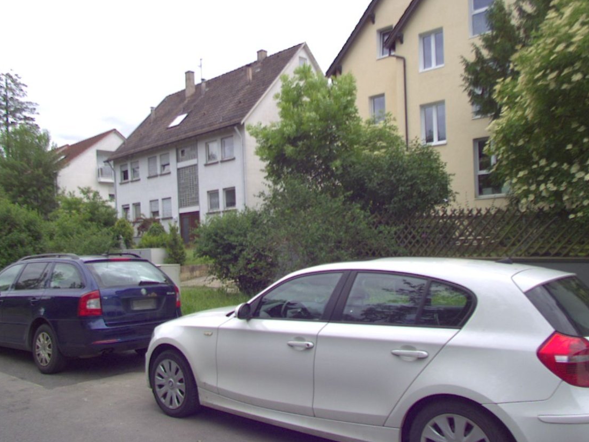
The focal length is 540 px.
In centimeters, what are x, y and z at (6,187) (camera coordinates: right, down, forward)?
(-2485, -282, 4478)

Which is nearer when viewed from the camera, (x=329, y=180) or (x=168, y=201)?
(x=329, y=180)

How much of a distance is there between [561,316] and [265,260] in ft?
25.3

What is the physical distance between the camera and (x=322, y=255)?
10704 millimetres

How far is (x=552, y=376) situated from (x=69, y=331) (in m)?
5.17

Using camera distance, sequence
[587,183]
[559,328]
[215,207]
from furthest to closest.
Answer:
[215,207], [587,183], [559,328]

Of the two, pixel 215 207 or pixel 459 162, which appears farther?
pixel 215 207

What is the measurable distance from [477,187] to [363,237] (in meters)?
10.1

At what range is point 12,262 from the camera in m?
22.2

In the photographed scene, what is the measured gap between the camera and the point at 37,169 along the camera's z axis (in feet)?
136

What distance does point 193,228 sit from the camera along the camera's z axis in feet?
106

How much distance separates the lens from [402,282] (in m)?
12.1

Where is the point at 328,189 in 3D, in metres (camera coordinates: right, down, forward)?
(0.86, -0.77, 13.81)

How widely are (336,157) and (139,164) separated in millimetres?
25578

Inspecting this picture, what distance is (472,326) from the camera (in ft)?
10.9

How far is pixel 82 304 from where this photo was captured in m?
6.29

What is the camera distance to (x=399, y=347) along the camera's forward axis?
436cm

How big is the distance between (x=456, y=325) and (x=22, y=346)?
223 inches

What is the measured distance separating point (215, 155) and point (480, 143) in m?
15.5

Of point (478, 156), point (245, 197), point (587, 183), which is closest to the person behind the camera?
point (587, 183)

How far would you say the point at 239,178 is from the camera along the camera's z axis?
1164 inches

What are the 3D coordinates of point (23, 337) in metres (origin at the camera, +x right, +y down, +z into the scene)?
(-3.44, 1.43, 6.51)
